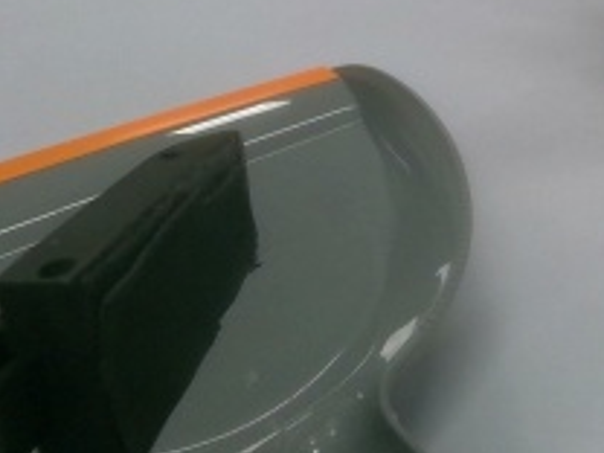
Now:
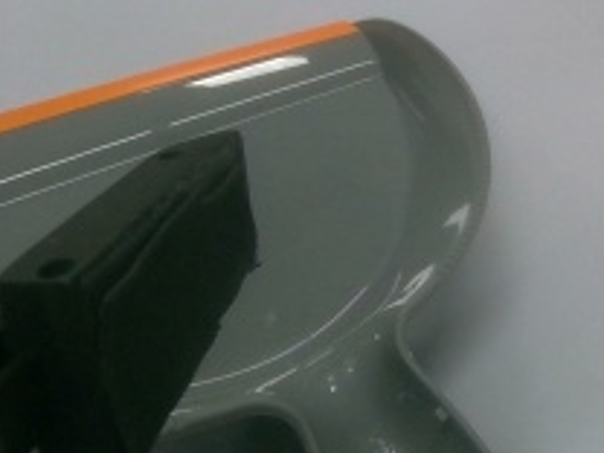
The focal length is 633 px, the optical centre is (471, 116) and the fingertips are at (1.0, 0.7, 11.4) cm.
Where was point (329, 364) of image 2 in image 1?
[311, 426]
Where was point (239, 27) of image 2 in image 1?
[220, 74]
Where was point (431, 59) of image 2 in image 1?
[408, 103]
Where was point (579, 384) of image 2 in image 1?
[565, 433]
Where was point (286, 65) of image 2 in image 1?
[268, 110]
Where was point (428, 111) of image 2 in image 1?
[408, 156]
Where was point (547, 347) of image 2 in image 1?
[532, 396]
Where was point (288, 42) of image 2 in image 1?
[270, 88]
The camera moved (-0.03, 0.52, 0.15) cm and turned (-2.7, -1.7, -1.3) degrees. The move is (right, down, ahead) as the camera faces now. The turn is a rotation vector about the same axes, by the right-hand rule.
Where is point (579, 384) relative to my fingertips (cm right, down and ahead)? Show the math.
Same point in image 1: (565, 433)
Lens distortion: small
With the camera's turn undone = (565, 433) rotated by (2.7, 1.7, 1.3) degrees = (575, 400)
Disparity in y = 400 - 384 = 16 px
Pixels from centre = 400 - 116 = 284 px
Depth = (focal length · move down - pixels from centre · move ahead) / disparity = (633 · 0.52 - 284 · 0.15) / 16 = (329.16 - 42.6) / 16 = 286.56 / 16 = 17.9 cm
Right of the camera = (x - centre x) · depth / focal length = (579 - 471) · 17.9 / 633 = 3.1 cm
Down from the camera = (y - centre y) · depth / focal length = (384 - 116) · 17.9 / 633 = 7.6 cm
Offset = (right, down, depth) - fingertips = (3.1, 7.6, 17.9) - (1.0, 0.7, 11.4) = (2.1, 6.9, 6.5) cm
Between the fingers? no
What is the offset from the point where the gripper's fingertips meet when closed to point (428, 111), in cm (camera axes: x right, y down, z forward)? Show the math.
Same point in image 1: (408, 156)
Lens distortion: small
With the camera's turn undone = (408, 156) rotated by (2.7, 1.7, 1.3) degrees = (426, 125)
Disparity in y = 125 - 111 = 14 px
Pixels from centre = 125 - 116 = 9 px
Depth = (focal length · move down - pixels from centre · move ahead) / disparity = (633 · 0.52 - 9 · 0.15) / 14 = (329.16 - 1.35) / 14 = 327.81 / 14 = 23.4 cm
Right of the camera = (x - centre x) · depth / focal length = (428 - 471) · 23.4 / 633 = -1.6 cm
Down from the camera = (y - centre y) · depth / focal length = (111 - 116) · 23.4 / 633 = -0.2 cm
Offset = (right, down, depth) - fingertips = (-1.6, -0.2, 23.4) - (1.0, 0.7, 11.4) = (-2.6, -0.9, 12.0) cm
Between the fingers? no
